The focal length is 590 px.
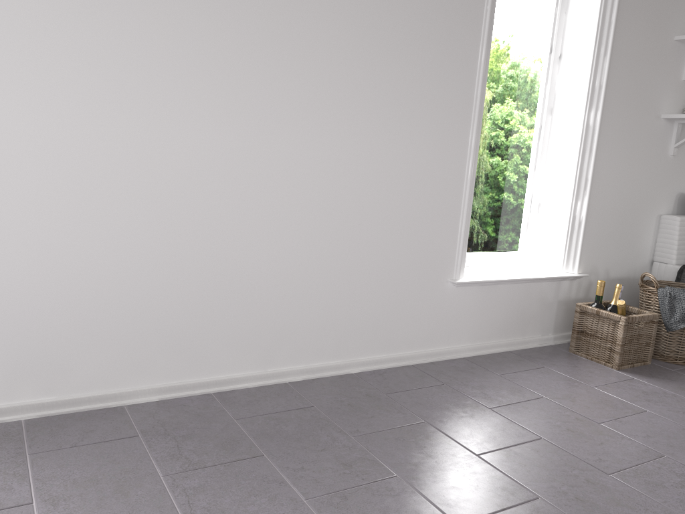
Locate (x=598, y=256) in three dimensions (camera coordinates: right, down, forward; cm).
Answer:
(138, 0, 321)

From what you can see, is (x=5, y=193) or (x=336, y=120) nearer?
(x=5, y=193)

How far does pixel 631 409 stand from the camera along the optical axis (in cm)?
233

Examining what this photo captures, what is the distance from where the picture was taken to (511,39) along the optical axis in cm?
296

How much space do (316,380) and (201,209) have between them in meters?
0.82

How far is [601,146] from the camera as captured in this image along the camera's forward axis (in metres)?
3.05

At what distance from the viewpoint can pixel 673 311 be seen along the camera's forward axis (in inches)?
113

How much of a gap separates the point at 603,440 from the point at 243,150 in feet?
5.22

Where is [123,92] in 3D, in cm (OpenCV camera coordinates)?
(-68, -51, 184)

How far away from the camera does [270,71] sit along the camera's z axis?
6.78 ft

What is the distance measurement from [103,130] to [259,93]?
0.53m

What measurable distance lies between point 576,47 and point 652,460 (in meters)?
2.05

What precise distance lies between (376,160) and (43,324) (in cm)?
132

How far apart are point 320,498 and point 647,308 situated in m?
2.22

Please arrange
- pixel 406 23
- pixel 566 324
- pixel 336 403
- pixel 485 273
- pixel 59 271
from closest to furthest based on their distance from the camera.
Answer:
pixel 59 271 < pixel 336 403 < pixel 406 23 < pixel 485 273 < pixel 566 324

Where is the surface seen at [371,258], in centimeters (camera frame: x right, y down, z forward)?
(12, 0, 244)

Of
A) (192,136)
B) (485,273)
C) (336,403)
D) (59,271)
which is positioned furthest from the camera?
(485,273)

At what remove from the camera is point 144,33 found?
6.02 ft

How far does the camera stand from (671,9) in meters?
3.13

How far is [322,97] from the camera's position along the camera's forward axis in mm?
2187

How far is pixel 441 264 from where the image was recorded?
104 inches

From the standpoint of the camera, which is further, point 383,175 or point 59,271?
point 383,175

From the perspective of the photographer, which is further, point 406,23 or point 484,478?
point 406,23
